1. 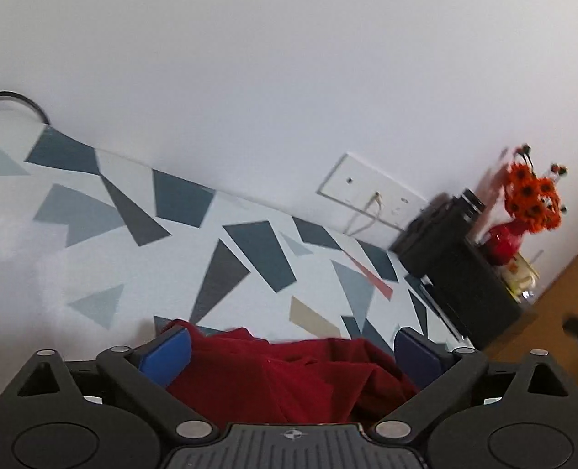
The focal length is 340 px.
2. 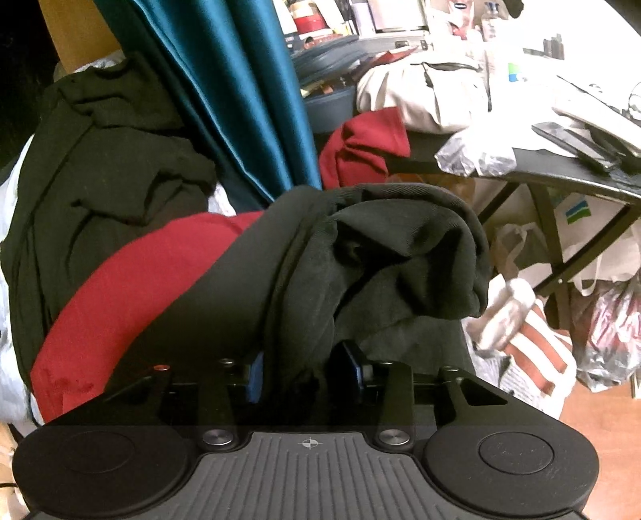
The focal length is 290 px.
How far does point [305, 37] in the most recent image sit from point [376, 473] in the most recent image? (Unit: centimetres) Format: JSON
{"estimate_cm": 67.8}
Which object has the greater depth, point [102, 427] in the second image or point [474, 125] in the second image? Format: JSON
{"estimate": "point [474, 125] in the second image"}
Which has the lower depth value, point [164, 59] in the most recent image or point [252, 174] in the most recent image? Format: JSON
{"estimate": "point [164, 59] in the most recent image"}
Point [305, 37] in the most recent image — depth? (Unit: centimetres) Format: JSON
{"estimate_cm": 46.9}
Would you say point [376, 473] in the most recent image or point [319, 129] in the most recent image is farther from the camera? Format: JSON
{"estimate": "point [319, 129] in the most recent image"}
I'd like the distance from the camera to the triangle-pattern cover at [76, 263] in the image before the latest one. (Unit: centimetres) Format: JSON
{"estimate_cm": 26.6}
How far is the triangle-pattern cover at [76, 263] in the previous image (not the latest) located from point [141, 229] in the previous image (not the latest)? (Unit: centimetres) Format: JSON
{"estimate_cm": 9.6}
